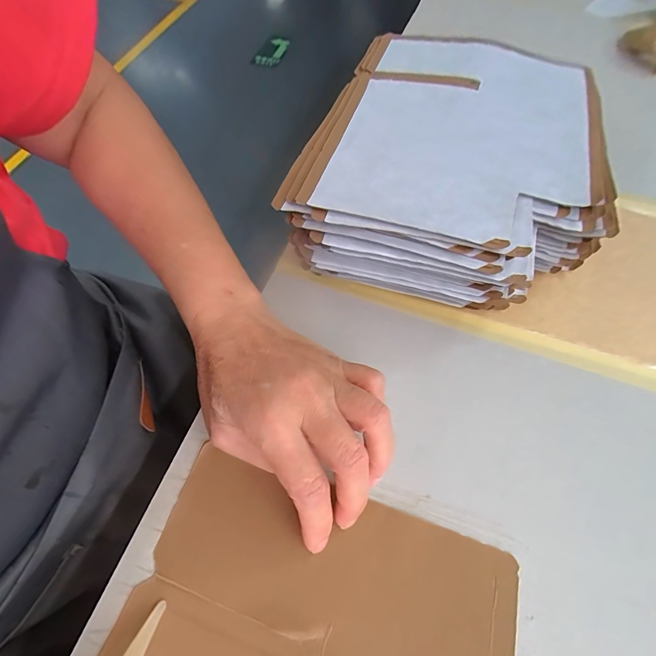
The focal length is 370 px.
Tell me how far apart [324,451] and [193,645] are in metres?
0.12

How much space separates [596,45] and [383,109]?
0.38 meters

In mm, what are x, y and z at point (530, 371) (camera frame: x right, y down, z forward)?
(139, 30, 256)

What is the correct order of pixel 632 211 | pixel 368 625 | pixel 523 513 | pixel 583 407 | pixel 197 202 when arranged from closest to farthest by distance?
pixel 368 625 → pixel 523 513 → pixel 583 407 → pixel 197 202 → pixel 632 211

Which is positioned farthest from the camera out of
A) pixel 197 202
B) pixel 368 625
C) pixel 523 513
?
pixel 197 202

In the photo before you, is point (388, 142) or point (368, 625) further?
point (388, 142)

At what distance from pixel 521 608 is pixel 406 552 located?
6.4 cm

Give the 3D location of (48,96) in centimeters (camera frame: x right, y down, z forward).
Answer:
(-16.5, -13.6, 22.0)

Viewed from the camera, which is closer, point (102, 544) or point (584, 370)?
point (584, 370)

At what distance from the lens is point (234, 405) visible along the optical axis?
198mm

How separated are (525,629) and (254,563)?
0.15 metres

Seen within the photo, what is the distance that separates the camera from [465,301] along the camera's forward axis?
10.18 inches

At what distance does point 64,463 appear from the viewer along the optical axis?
0.25 metres

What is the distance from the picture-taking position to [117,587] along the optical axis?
20.4 cm

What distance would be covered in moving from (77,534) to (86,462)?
5.0cm

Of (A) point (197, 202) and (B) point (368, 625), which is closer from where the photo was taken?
(B) point (368, 625)

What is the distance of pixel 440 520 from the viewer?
0.715 ft

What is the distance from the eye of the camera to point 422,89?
310mm

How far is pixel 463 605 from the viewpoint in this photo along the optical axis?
0.20m

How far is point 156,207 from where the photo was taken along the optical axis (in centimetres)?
25.1

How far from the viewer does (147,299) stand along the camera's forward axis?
39.1cm

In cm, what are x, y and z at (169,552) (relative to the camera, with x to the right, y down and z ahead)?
(-9.0, 12.7, 21.1)

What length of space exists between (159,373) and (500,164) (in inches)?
13.32
